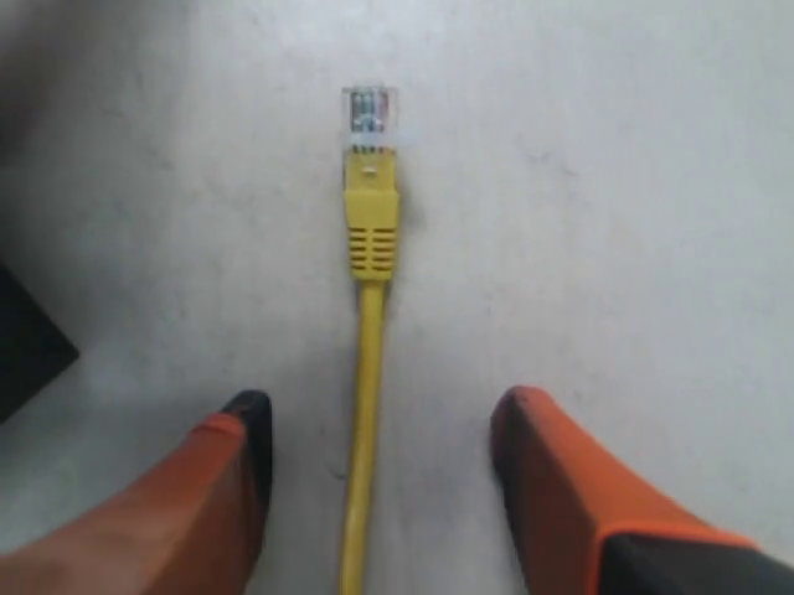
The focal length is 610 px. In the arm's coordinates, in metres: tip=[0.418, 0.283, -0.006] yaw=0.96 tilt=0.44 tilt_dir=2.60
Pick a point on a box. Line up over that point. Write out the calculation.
Box: at (25, 348)
Where the gripper would land: (392, 426)
Offset right in the picture: about -0.072 m
Offset up in the picture: about 0.016 m
Picture right, in the arm's axes = (cos(yaw), sin(yaw)) = (cos(0.96), sin(0.96)) = (0.574, 0.819)
Picture up, in the arm's axes = (-sin(yaw), cos(yaw)) = (-0.819, 0.574)
Move = offset right * picture right + offset up * picture up = -0.072 * (0.574, 0.819) + 0.016 * (-0.819, 0.574) = (-0.054, -0.050) m
Target = tip + move = (0.418, 0.283) + (-0.054, -0.050) = (0.364, 0.233) m
Distance to move = sqrt((-0.054)^2 + (-0.050)^2) = 0.074 m
Lined up before moving (within 0.02 m)? 0.074 >= 0.02, so no
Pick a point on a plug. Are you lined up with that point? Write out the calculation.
Plug: at (369, 114)
Where the gripper would land: (392, 426)
Offset right in the picture: about -0.006 m
Offset up in the picture: about 0.064 m
Picture right, in the arm's axes = (cos(yaw), sin(yaw)) = (cos(0.96), sin(0.96)) = (0.574, 0.819)
Picture up, in the arm's axes = (-sin(yaw), cos(yaw)) = (-0.819, 0.574)
Move = offset right * picture right + offset up * picture up = -0.006 * (0.574, 0.819) + 0.064 * (-0.819, 0.574) = (-0.056, 0.032) m
Target = tip + move = (0.418, 0.283) + (-0.056, 0.032) = (0.362, 0.315) m
Distance to move = sqrt((-0.056)^2 + 0.032^2) = 0.064 m
Lined up (within 0.02 m)? 0.064 >= 0.02, so no
